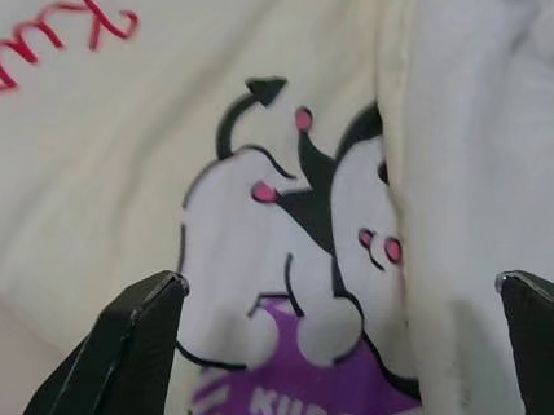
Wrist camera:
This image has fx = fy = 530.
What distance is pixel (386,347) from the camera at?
195 millimeters.
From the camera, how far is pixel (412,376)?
189 millimeters.
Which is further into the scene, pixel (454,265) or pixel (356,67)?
Pixel (356,67).
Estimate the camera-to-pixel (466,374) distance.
173 millimeters.
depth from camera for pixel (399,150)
215 millimeters.
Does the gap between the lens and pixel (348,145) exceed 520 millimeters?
No.
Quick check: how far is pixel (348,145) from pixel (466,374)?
110 millimeters.
